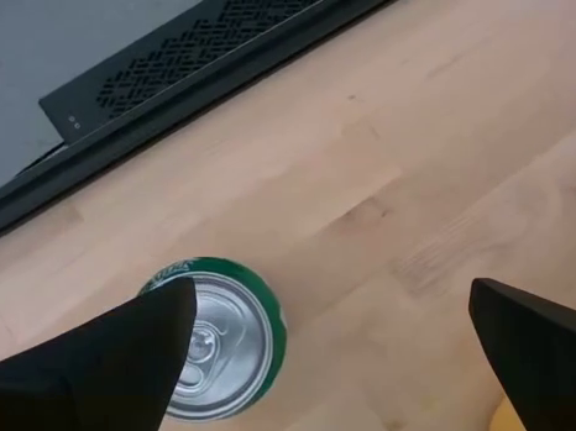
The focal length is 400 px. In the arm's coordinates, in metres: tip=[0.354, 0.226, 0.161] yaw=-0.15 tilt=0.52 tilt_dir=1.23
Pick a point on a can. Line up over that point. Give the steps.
Can: pixel (240, 334)
Where the gripper would land: (294, 291)
Gap right in the image ≈ -0.030 m
Gap up in the image ≈ -0.015 m
Image right, in the arm's axes = (cos(yaw), sin(yaw)) = (cos(-0.15), sin(-0.15)) = (0.989, -0.149)
Image up, in the arm's axes = (-sin(yaw), cos(yaw)) = (0.149, 0.989)
Move = gap right * image right + gap up * image up = -0.030 * (0.989, -0.149) + (-0.015) * (0.149, 0.989) = (-0.032, -0.010) m
New position = tip + move = (0.354, 0.226) + (-0.032, -0.010) = (0.322, 0.216) m
Distance to move = sqrt((-0.032)^2 + (-0.010)^2) = 0.034 m
Lined up already (within 0.02 m)? 0.034 >= 0.02, so no
